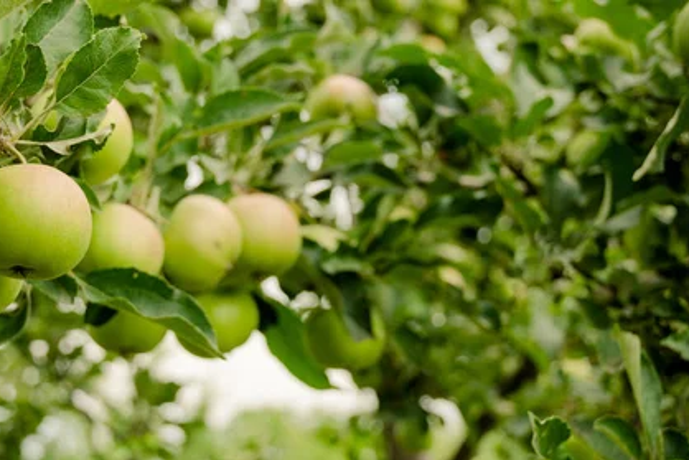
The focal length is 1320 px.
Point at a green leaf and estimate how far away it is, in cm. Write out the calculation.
Position in the image: (154, 304)
Opposite edges: (89, 274), (215, 335)
Apparent size = √((215 − 89)² + (335 − 274)²) = 140 px
True size ≈ 7.7 cm
Depth = focal length × true size ÷ apparent size = 1320 × 7.7 ÷ 140 = 72.6 cm
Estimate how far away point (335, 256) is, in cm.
92.6
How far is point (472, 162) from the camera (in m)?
1.09
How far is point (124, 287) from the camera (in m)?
0.73
